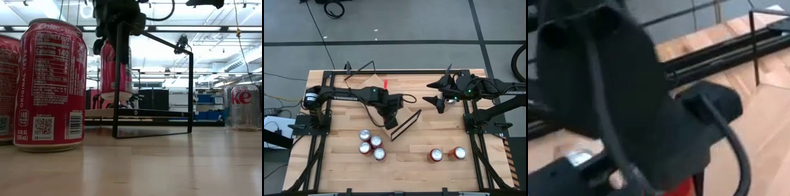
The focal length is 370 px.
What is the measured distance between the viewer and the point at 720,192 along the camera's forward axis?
0.468 m

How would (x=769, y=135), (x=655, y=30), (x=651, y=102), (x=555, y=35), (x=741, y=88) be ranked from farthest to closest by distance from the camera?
1. (x=655, y=30)
2. (x=741, y=88)
3. (x=769, y=135)
4. (x=651, y=102)
5. (x=555, y=35)

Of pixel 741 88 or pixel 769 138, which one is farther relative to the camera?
pixel 741 88

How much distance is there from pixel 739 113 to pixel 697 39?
0.568 m

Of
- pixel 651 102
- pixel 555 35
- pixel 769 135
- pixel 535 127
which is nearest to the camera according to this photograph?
pixel 555 35

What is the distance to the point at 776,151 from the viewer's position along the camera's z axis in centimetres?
49.1

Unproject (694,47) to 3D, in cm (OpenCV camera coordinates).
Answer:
(8.2, -11.4, 84.6)

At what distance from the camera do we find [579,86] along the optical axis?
0.634 feet

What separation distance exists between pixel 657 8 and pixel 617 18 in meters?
2.862

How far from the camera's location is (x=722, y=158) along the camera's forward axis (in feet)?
1.678

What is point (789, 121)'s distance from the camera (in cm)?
52.8

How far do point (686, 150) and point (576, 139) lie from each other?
484 mm

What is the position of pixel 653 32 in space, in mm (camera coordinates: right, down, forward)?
(-26, -457, 2699)

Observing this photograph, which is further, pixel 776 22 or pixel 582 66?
pixel 776 22

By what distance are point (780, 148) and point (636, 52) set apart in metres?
0.362

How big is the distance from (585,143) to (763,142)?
1.076 ft

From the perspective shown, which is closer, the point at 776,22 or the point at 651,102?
the point at 651,102

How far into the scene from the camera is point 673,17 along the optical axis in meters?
2.796

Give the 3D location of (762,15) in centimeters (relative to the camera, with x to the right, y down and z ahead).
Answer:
(24.6, -19.7, 86.9)

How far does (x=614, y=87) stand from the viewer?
0.198m

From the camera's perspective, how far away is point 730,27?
2.839 feet

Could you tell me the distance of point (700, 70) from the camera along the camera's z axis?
74.4 cm

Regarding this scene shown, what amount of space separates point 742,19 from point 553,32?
0.756 meters
